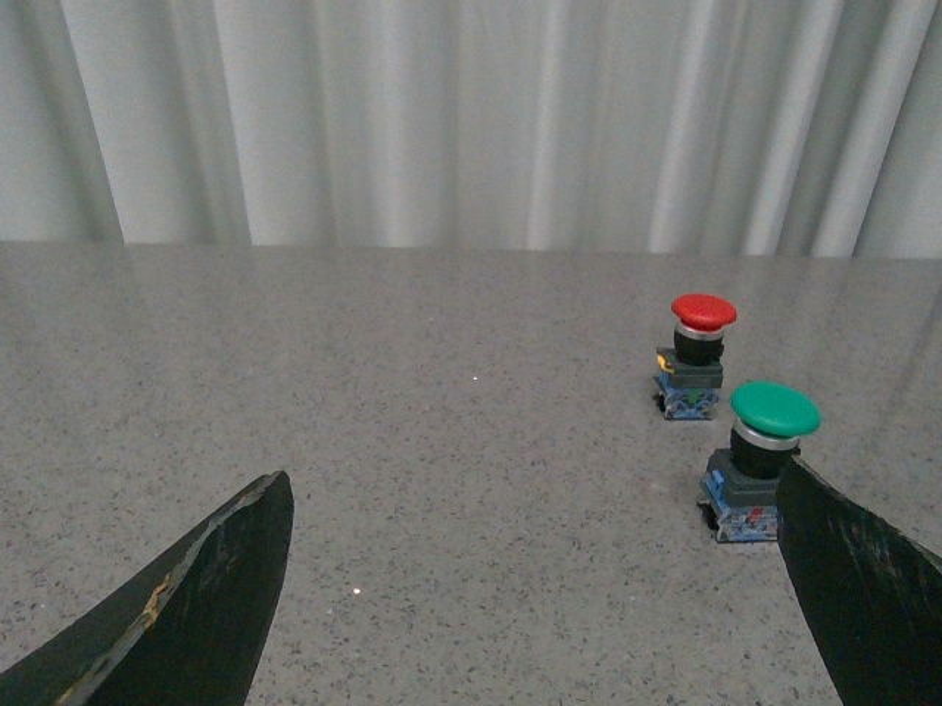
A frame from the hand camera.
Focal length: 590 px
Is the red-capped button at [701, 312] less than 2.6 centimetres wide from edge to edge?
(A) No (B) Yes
(A) No
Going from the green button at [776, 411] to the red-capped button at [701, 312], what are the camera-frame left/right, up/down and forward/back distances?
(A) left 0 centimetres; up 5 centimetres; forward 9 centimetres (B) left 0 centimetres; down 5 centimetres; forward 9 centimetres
(A) left 0 centimetres; up 5 centimetres; forward 9 centimetres
